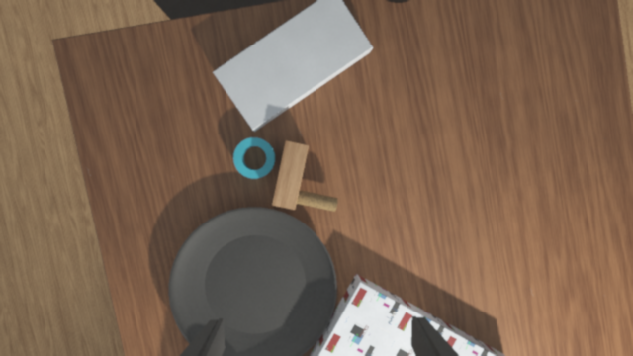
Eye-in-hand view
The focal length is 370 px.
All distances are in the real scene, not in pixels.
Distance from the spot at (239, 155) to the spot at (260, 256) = 0.142 m
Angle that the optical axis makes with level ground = 86°
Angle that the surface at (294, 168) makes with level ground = 0°
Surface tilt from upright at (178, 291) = 57°
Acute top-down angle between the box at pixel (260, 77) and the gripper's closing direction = 34°
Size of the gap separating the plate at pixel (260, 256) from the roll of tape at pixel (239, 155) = 0.038 m
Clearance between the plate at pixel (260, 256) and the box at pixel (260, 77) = 0.100 m
